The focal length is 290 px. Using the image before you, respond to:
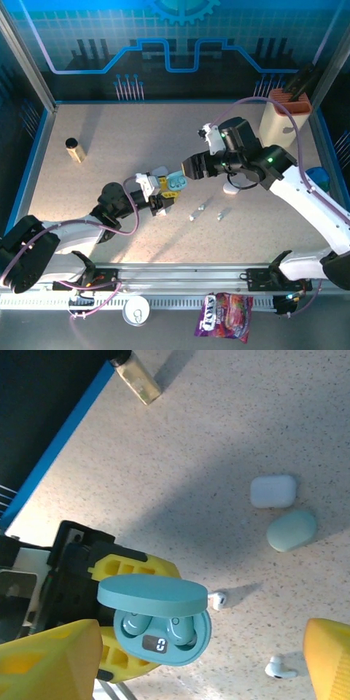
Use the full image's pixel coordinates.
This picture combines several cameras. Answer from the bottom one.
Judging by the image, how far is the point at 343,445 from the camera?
13.93 inches

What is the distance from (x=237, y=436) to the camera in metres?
0.44

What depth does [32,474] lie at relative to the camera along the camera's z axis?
0.69 metres

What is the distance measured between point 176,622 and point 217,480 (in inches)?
12.18

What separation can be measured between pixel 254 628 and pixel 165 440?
342 mm

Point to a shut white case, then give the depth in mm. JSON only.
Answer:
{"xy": [273, 491], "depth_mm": 361}

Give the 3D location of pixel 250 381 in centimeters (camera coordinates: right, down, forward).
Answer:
(12.4, -23.6, 45.8)

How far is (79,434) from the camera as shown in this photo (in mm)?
636

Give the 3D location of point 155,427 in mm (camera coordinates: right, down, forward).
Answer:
(-35, -179, 530)

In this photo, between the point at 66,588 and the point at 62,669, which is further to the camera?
the point at 66,588

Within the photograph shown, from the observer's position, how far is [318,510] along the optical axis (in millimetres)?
345

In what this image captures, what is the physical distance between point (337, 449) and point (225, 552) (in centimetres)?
20.0

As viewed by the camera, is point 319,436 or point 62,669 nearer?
point 62,669

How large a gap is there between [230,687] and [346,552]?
0.21 meters

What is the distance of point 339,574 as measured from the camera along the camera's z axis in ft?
1.03

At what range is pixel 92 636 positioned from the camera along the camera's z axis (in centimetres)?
8.9

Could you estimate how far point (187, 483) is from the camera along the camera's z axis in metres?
0.46

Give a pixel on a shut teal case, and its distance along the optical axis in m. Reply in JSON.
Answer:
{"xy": [292, 530], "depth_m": 0.329}

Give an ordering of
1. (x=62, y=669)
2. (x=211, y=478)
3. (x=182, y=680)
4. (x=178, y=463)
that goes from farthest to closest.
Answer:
(x=178, y=463) → (x=211, y=478) → (x=182, y=680) → (x=62, y=669)
